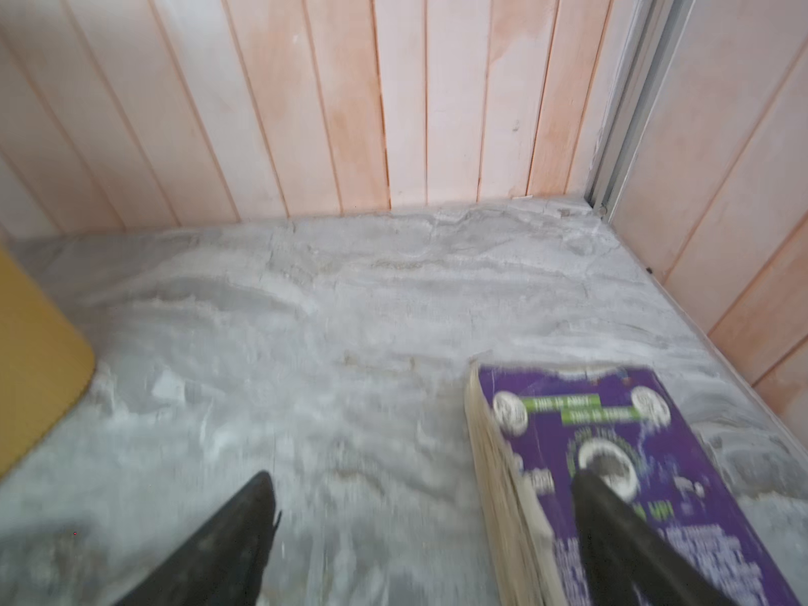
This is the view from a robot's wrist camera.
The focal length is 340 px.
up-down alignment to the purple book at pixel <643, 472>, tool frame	down: 2.8 inches
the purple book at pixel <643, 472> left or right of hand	right
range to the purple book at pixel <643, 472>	7.1 inches
